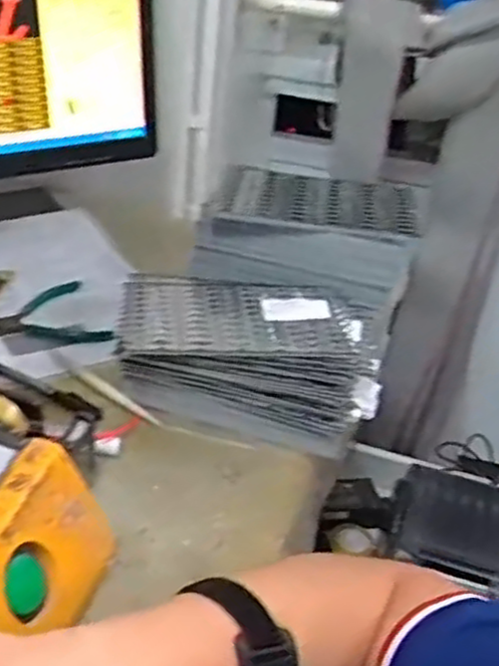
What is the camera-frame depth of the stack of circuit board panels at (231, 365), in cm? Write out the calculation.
Opposite edges: (118, 327), (373, 384)
True size across the line of sight ≈ 23.2 cm
Size in the image = √((373 - 118)² + (384 - 327)²) = 261 px
Focal length ≈ 780 px
Depth = focal length × true size / size in the image = 780 × 23.2 / 261 = 69.3 cm
